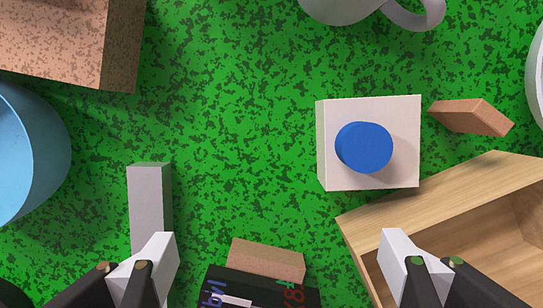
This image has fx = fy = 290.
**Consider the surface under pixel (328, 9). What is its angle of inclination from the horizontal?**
88°

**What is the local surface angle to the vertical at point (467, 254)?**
90°

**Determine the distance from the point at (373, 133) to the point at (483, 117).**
6.7 cm

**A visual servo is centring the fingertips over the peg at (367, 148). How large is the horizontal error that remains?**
6.7 cm

